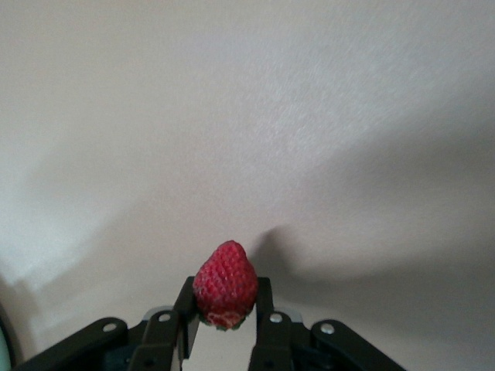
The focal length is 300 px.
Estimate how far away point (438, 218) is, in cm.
13.3
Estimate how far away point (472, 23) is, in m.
0.117
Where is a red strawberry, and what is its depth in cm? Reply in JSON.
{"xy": [226, 281], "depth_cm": 12.6}
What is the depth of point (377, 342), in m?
0.154
